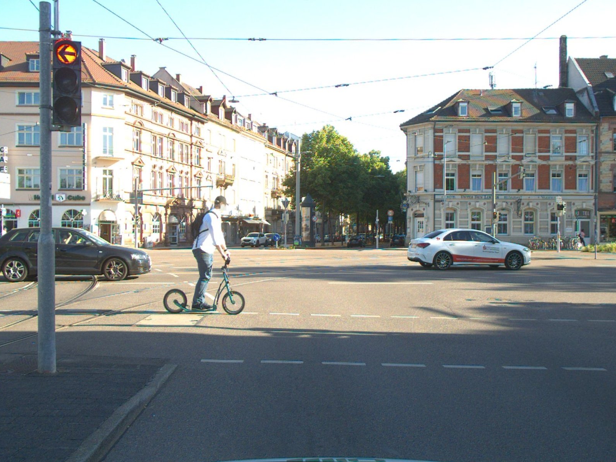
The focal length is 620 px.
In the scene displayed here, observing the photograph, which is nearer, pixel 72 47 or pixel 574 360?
pixel 72 47

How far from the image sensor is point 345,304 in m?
12.2

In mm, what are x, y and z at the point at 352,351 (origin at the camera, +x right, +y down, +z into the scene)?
(544, 1414, 7674)

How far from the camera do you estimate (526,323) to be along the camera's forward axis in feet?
33.7

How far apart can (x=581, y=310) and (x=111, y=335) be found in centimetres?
859

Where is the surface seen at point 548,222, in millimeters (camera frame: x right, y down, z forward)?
(22412, -773, 58211)

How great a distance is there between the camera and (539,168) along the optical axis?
5825 cm

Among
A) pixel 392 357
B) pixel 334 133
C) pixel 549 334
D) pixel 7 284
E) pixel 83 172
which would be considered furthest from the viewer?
pixel 334 133

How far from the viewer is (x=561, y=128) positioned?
5831 centimetres

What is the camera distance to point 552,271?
21.7 m

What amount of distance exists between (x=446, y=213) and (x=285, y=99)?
41.0 m

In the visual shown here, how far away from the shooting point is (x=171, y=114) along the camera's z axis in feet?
224

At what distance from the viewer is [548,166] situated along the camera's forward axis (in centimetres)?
5831

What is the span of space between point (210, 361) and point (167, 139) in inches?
2485

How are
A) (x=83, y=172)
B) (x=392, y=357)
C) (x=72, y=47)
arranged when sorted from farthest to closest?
(x=83, y=172) > (x=392, y=357) > (x=72, y=47)

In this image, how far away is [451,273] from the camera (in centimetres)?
2064

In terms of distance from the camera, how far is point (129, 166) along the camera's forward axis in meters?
59.7

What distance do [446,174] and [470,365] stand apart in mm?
53292

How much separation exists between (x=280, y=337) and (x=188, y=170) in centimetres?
6593

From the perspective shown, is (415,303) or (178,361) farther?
(415,303)

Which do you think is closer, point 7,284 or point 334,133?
point 7,284

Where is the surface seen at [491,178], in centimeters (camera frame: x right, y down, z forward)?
(1715, -472, 5815)

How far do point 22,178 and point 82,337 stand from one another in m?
54.8
